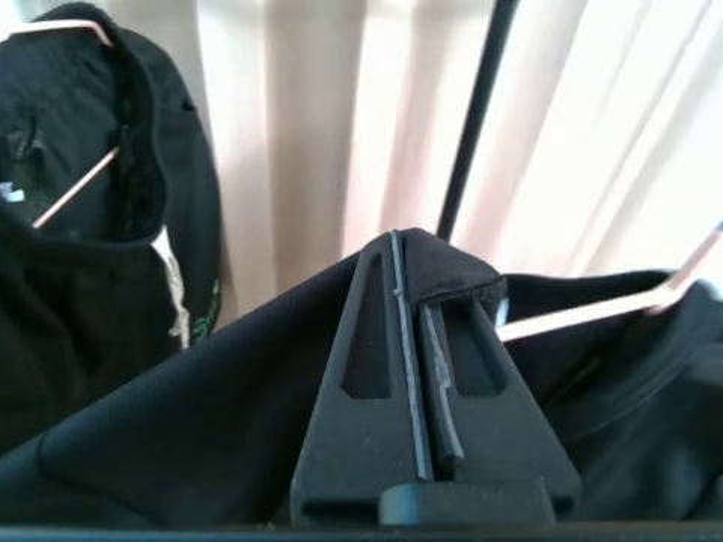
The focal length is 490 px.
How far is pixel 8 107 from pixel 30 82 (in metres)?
0.03

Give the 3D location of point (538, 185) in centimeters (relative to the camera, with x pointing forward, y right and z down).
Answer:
(107.6, 38.8, -18.7)

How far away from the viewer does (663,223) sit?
1.41 meters

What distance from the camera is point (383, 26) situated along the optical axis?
637mm

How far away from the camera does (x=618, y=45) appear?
898 mm

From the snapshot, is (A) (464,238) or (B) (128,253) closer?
(B) (128,253)

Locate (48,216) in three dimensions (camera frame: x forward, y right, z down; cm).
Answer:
(38.3, -24.3, -4.3)

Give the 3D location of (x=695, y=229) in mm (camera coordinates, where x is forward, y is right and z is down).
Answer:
(1312, 903, -112)

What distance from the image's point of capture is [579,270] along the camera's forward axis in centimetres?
146.4

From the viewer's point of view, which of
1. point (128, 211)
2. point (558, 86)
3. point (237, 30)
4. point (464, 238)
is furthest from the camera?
point (464, 238)

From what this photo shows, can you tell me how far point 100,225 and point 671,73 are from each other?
1.15 m

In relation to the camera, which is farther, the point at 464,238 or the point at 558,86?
the point at 464,238

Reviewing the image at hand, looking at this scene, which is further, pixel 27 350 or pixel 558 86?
pixel 558 86

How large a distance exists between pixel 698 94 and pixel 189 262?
1231 mm

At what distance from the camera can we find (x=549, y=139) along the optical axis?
3.214 ft

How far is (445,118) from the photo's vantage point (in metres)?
0.83

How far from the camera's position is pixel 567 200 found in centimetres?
118.4

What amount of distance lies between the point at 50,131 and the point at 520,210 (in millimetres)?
937

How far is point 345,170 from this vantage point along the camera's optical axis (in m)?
0.74

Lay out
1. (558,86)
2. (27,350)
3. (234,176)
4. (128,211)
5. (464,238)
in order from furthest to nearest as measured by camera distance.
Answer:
(464,238) > (558,86) > (234,176) > (128,211) > (27,350)

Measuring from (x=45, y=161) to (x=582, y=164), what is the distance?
105.8cm

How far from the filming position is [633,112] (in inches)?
42.28

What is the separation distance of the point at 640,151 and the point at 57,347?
4.267 feet
